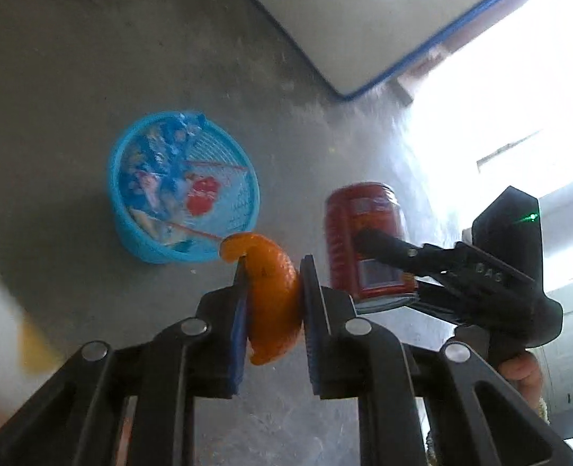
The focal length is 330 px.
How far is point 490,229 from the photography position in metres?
0.22

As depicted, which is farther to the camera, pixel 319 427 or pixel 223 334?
pixel 319 427

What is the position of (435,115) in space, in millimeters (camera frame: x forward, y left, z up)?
(1923, -1003, 752)

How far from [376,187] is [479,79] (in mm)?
2233

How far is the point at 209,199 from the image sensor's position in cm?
54.2

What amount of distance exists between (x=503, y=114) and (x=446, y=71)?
0.53 m

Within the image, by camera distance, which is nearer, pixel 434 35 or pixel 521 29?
pixel 434 35

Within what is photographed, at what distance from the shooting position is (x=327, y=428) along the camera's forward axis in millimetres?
752

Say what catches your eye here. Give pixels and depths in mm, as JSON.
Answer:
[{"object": "blue plastic basket", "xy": [132, 231], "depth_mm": 411}, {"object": "grey concrete floor", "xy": [65, 60], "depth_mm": 576}, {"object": "red drink can", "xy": [345, 238], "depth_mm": 226}]

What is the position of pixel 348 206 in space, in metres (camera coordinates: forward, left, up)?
(0.233, -0.045, 0.019)

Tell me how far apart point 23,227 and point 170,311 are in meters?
0.34

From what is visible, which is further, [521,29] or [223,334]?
[521,29]

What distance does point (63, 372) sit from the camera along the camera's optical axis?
5.8 centimetres

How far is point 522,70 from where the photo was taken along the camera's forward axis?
1570 millimetres

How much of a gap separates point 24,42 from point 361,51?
112.4 cm

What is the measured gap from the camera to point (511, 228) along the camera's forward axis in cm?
19.7

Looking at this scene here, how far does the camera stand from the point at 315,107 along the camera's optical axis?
111.7 cm

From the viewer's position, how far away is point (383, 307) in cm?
23.5
